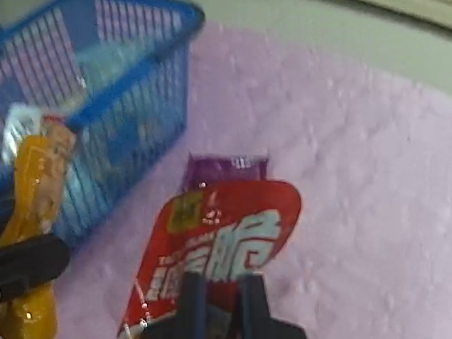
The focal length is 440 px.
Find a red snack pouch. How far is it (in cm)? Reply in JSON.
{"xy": [226, 238], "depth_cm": 14.5}
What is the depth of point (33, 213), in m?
0.140
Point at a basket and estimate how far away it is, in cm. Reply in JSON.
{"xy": [140, 26], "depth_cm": 39.0}
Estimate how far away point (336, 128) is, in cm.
42.4
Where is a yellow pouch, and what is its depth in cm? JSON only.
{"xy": [34, 189], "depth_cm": 13.9}
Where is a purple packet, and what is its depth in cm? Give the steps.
Location: (226, 168)
Endpoints: (185, 173), (266, 173)
Apparent span = 266 - 185 = 81 px
Actual span ≈ 7.2 cm
Depth = focal length * actual span / apparent span = 440 * 7.2 / 81 = 39.1 cm
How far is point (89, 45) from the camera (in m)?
0.428
